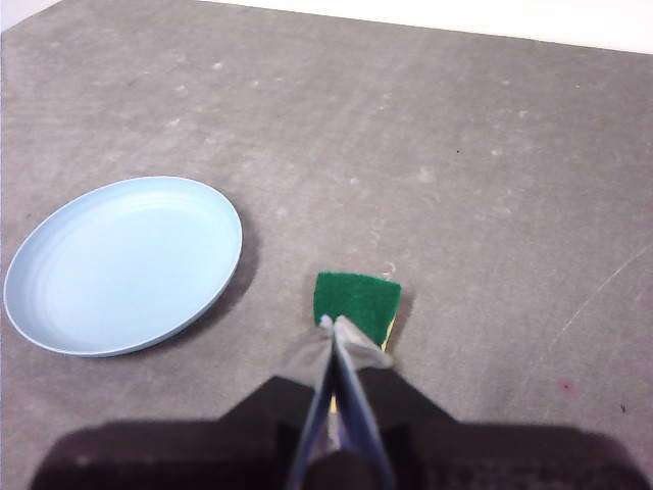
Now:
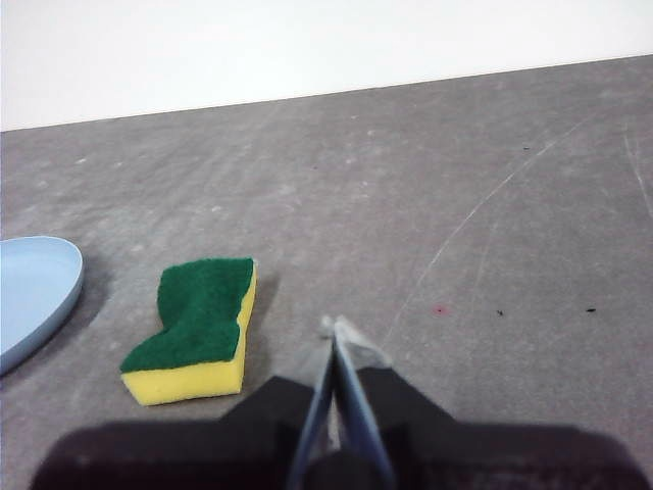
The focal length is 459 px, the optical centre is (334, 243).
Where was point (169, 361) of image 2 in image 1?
hidden
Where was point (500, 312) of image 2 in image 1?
[623, 408]
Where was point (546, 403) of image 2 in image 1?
out of view
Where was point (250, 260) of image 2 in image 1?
[398, 286]
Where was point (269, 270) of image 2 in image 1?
[406, 281]
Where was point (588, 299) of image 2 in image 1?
out of view
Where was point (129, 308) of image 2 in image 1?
[277, 286]
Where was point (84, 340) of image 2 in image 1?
[241, 310]
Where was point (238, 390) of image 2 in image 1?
hidden
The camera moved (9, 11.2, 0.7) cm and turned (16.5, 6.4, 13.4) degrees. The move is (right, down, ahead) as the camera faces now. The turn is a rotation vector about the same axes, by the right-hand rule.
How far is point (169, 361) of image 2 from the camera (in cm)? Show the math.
In image 1: hidden, so can't triangulate
Depth by eye: about 25.5 cm
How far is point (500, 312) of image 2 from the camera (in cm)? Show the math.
In image 1: (623, 408)
Lens distortion: small
With the camera's turn undone = (623, 408) rotated by (-16.5, -6.4, -13.4) degrees = (635, 483)
Parallax in y = 483 - 312 = 171 px
Pixels from centre = 483 - 243 = 240 px
Depth = (focal length * move down - pixels from centre * move ahead) / parallax = (459 * 11.2 - 240 * 0.7) / 171 = (5140.8 - 168) / 171 = 4972.8 / 171 = 29.1 cm
